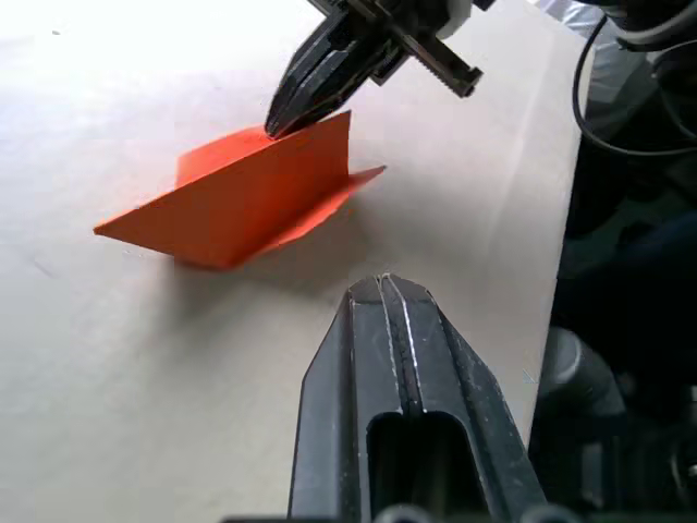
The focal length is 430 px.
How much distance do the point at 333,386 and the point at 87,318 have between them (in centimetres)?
14.6

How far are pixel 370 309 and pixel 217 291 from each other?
5.28 inches

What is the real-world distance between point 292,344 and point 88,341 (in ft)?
0.26

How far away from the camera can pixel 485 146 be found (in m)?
0.32

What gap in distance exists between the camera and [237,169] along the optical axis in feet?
0.60

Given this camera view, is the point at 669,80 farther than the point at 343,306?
Yes

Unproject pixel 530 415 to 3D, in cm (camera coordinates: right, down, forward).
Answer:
(8.2, 7.0, 19.3)

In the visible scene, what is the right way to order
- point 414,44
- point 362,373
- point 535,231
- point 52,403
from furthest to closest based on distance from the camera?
point 535,231, point 414,44, point 52,403, point 362,373

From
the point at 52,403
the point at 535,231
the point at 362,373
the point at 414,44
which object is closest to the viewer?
the point at 362,373

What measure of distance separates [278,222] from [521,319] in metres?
0.13

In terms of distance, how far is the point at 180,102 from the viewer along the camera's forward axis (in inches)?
9.77

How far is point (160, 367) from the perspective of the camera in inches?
6.59

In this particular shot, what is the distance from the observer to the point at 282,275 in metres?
0.21

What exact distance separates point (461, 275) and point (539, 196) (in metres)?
0.11

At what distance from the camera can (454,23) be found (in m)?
0.21

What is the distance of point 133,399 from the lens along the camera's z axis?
0.518 feet

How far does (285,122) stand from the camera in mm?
209

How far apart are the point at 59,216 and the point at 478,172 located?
245 millimetres

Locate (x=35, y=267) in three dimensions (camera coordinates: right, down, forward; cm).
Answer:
(-12.7, 0.3, 17.1)

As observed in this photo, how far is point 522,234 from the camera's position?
264 millimetres

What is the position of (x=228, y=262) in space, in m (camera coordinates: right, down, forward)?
(-0.056, 0.001, 0.201)

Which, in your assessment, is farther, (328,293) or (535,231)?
(535,231)

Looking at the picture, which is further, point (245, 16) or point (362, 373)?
point (245, 16)
